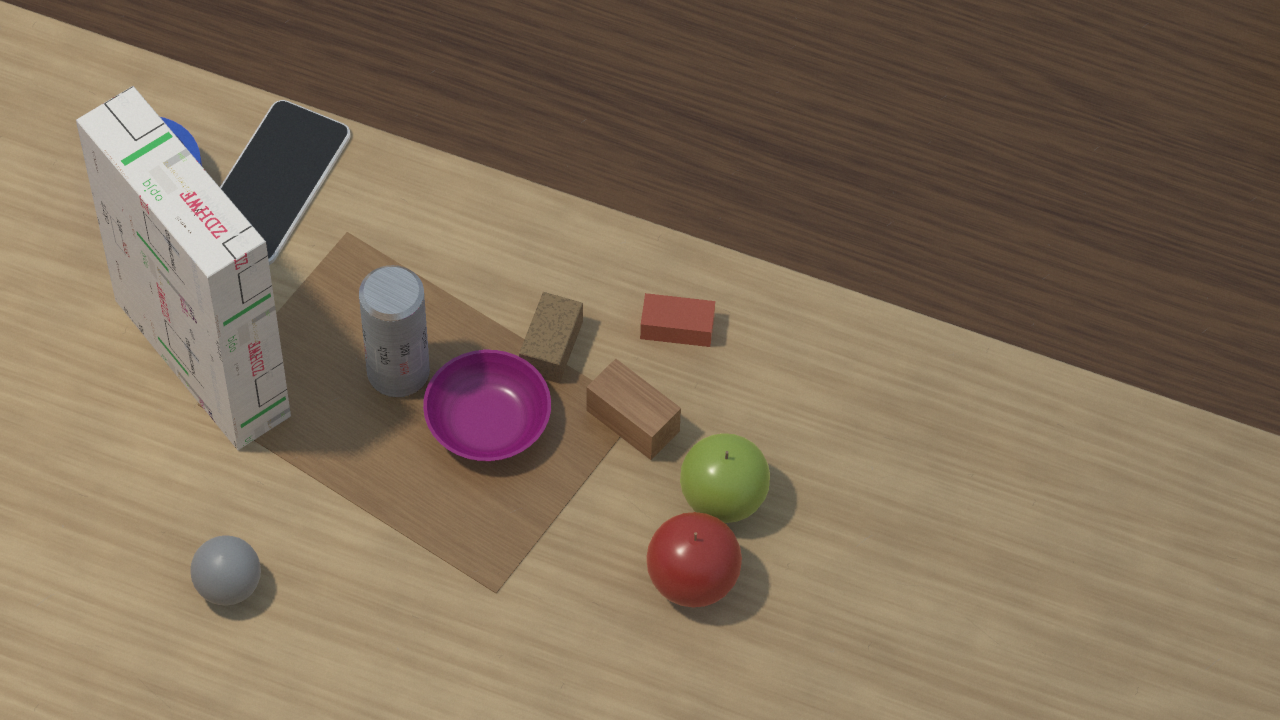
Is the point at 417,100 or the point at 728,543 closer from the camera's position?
the point at 728,543

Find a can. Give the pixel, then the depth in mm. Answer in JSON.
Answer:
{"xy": [394, 330], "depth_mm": 2875}

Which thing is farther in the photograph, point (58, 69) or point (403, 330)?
point (58, 69)

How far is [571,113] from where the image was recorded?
393.5 centimetres

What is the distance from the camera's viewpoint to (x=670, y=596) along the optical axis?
2.847 metres

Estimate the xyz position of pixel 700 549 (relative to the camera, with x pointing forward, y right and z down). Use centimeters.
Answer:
(282.9, 4.8, 15.2)

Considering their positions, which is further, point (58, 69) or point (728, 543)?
point (58, 69)

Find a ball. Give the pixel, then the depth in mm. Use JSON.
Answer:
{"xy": [225, 570], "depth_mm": 2832}

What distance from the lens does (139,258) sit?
2859 millimetres

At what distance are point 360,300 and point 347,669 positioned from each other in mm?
299

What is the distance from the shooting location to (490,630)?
2868mm

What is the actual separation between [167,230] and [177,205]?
23mm

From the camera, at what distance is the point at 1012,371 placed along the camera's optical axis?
2998 mm

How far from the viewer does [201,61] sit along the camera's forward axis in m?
3.963

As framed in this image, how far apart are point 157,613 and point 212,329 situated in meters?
0.252

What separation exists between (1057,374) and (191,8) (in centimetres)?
138.4

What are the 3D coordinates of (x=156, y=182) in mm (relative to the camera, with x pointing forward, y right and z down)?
(2750, -377, -138)

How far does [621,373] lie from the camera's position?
9.657 feet

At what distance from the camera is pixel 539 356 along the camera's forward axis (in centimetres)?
295.9
